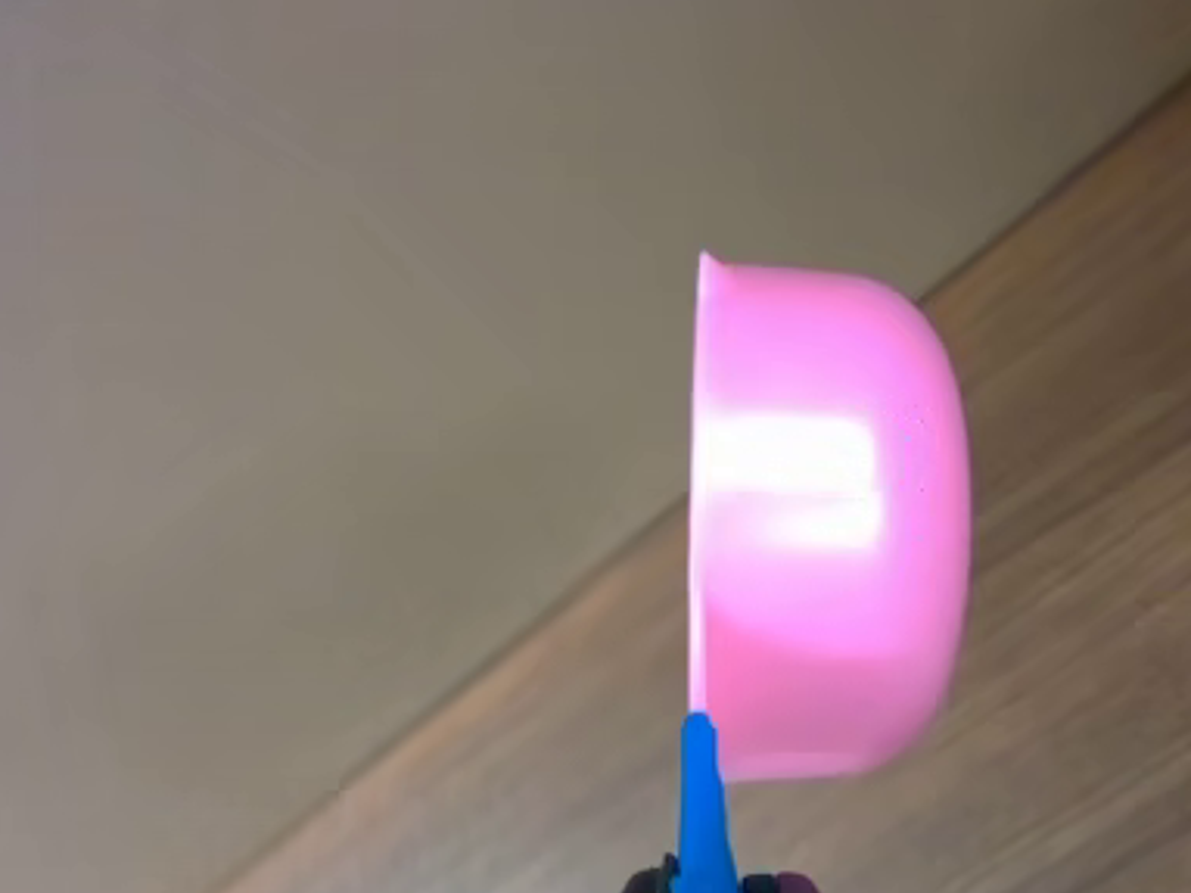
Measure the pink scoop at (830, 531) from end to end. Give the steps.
Actual size ≈ 6.0 cm
Endpoints: (830, 275), (830, 773)
Apparent size = 773 - 275 = 498 px
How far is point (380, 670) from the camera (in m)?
0.475
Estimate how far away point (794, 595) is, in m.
0.108
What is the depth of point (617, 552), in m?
0.496
